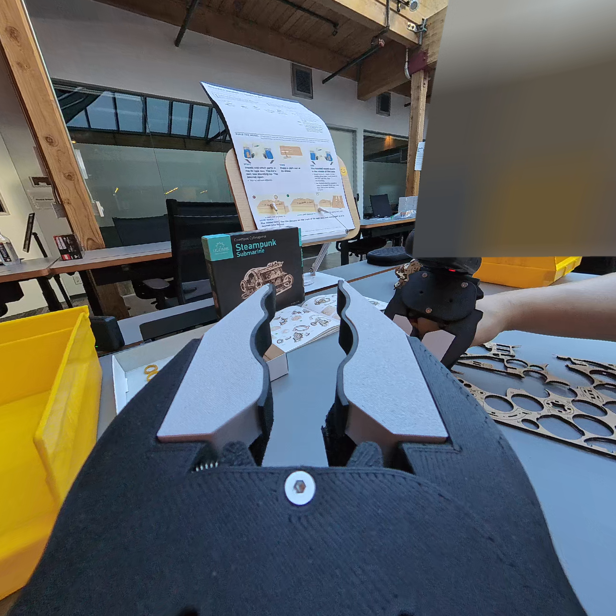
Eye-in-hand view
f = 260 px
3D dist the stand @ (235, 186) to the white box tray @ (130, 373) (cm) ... 40.9
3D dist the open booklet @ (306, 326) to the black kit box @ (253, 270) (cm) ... 15.4
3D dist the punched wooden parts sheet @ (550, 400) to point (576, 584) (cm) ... 17.0
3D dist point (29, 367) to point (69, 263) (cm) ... 144.1
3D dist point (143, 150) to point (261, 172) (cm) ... 406.6
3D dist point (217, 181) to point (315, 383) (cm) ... 458.9
